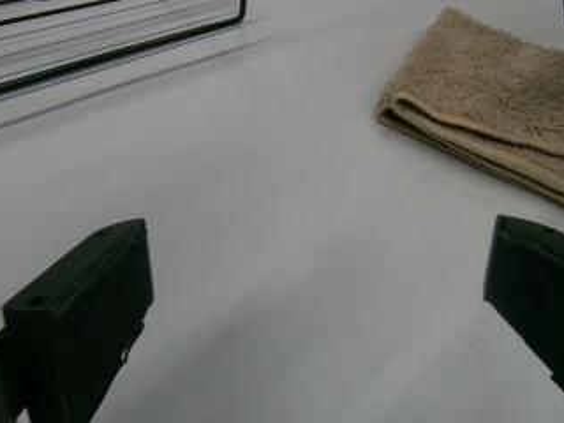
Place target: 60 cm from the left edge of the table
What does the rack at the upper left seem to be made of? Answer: Dark metal wire
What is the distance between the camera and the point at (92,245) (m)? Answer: The depth of the point at (92,245) is 0.079 meters.
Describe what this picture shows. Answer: A folded brown towel and part of a dark wire rack sit on a white surface, with two black gripper fingers at the lower edges.
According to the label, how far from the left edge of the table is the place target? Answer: 60 cm
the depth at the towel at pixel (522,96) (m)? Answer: The towel at pixel (522,96) is at a depth of 0.213 meters.
